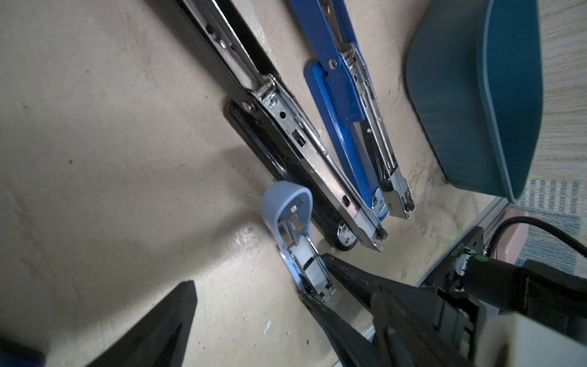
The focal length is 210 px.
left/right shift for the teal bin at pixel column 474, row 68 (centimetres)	right by 15
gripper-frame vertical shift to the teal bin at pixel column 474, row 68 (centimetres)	up by 9
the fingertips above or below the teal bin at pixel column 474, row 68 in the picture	below
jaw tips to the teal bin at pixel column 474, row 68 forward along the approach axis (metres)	0.11
